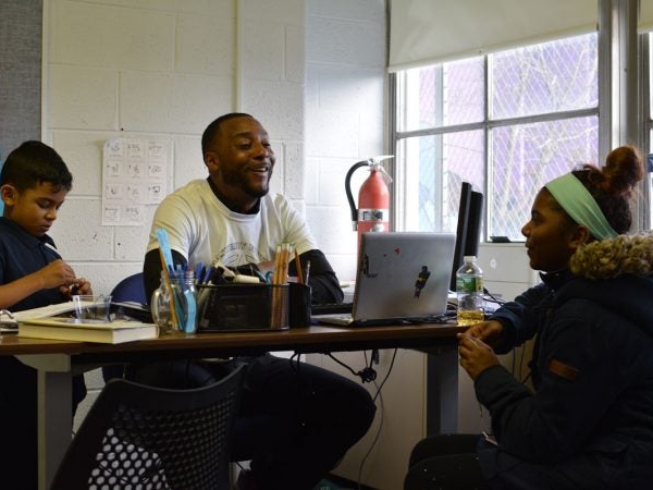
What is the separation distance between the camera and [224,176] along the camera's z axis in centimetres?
265

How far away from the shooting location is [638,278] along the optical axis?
1.54m

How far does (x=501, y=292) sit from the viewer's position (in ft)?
11.3

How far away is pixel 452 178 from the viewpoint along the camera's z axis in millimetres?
3812

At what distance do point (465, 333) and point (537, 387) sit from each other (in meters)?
0.30

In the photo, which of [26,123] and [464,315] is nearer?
[464,315]

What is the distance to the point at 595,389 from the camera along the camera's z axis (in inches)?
57.7

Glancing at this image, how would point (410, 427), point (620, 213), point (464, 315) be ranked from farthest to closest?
point (410, 427)
point (464, 315)
point (620, 213)

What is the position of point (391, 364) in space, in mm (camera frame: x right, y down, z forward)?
(245, 450, 3097)

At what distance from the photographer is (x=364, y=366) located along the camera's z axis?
10.8 feet

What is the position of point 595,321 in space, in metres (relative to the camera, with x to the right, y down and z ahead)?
(0.49, 0.14, 1.49)

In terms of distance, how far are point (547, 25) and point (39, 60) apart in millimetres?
2022

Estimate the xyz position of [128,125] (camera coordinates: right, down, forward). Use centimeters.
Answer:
(-81, -49, 334)

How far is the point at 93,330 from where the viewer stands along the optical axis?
1.61 m

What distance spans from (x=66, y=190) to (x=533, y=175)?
6.32 feet

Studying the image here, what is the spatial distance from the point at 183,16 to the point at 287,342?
2.06 m

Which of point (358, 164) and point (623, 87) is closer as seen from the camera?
point (623, 87)

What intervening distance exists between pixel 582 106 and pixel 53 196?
207 cm

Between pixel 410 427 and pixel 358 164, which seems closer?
pixel 410 427

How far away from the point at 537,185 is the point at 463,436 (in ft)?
5.67

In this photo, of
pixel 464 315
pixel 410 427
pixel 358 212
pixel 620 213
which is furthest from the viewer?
pixel 358 212

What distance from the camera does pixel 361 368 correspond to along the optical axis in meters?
3.31

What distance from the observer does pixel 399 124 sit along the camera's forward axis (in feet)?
13.2
